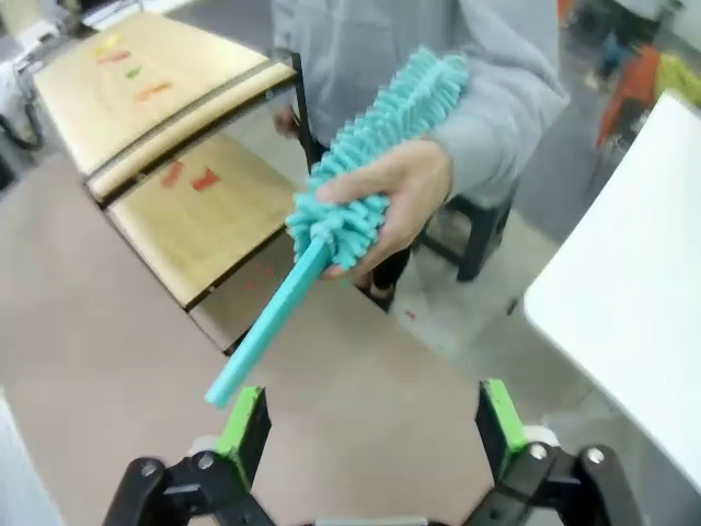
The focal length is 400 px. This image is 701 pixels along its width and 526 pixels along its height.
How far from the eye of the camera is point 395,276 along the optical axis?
134.3cm

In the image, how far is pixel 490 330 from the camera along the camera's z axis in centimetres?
143.6

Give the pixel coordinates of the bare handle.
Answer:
[267, 333]

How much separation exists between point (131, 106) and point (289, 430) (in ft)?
1.393

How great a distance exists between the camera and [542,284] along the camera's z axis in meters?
0.587

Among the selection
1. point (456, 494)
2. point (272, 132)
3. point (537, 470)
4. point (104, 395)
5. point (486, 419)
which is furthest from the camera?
point (272, 132)

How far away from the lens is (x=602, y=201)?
677 mm

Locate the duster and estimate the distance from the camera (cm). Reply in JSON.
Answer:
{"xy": [343, 229], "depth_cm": 30.2}

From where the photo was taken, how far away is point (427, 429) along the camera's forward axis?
0.485 metres

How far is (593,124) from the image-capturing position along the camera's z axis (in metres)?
2.043

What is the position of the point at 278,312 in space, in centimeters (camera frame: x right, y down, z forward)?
(-5.0, 3.0, 27.8)

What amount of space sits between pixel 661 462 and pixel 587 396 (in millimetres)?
485

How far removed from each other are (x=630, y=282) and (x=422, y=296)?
37.49 inches

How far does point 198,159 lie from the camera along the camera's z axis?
52.1 cm

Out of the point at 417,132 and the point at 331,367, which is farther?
the point at 331,367

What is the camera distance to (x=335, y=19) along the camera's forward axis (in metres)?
0.529

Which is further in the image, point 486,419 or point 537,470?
point 486,419

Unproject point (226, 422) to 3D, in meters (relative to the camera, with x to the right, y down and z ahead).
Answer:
(-0.168, 0.207, 0.496)

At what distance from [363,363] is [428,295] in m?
1.029
